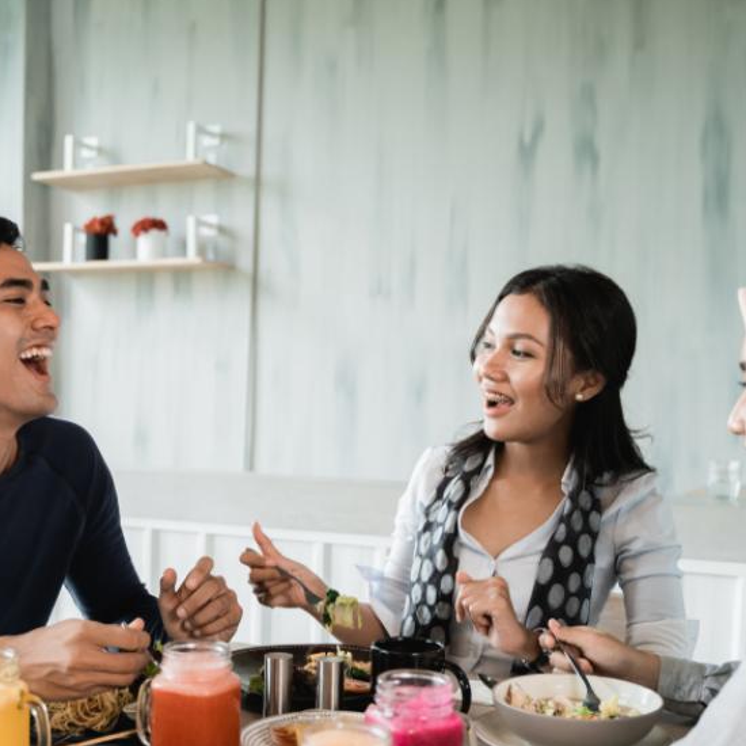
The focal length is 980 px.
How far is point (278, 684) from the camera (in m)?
1.396
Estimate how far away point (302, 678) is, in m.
1.601
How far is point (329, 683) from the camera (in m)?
1.389
